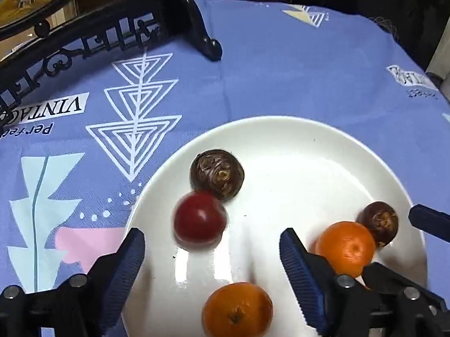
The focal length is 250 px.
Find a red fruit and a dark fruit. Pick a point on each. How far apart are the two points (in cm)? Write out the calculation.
Red fruit: at (200, 215), depth ≈ 16.0 cm
Dark fruit: at (215, 170), depth ≈ 18.2 cm
Gap across the image ≈ 3.2 cm
Depth gap = 18.2 - 16.0 = 2.2 cm
Total distance = √(gap across the image² + depth gap²) = √(3.2² + 2.2²) = 3.9 cm
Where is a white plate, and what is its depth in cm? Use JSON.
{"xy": [310, 176], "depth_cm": 20.9}
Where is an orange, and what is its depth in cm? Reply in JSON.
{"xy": [237, 312], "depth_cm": 12.5}
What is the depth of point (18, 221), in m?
0.189
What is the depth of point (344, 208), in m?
0.196
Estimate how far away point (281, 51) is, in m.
0.314
